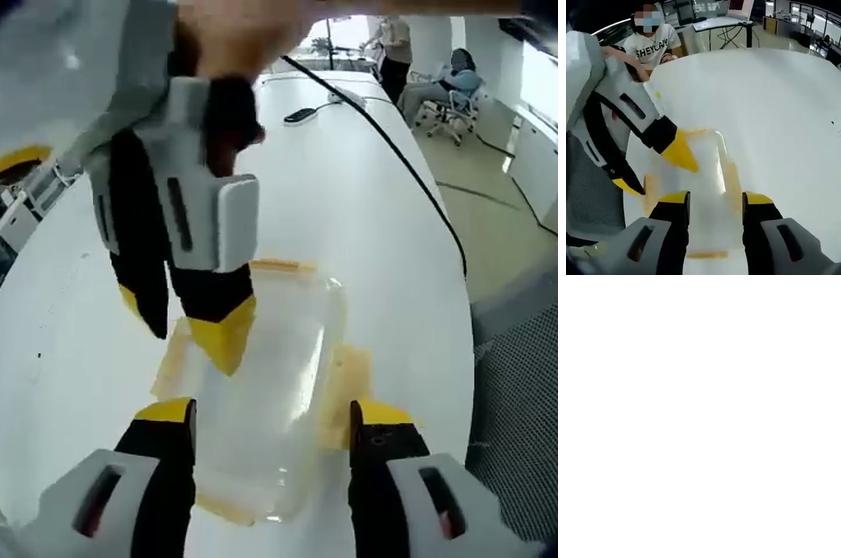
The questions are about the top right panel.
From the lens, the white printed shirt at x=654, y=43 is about 60.6 cm away.
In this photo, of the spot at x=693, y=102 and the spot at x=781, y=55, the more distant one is the spot at x=781, y=55.
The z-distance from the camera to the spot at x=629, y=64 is 8.6 cm.
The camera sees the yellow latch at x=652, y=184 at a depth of 22.6 cm.
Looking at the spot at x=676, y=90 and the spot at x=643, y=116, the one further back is the spot at x=676, y=90.
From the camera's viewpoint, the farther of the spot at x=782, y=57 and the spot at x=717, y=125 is the spot at x=782, y=57.
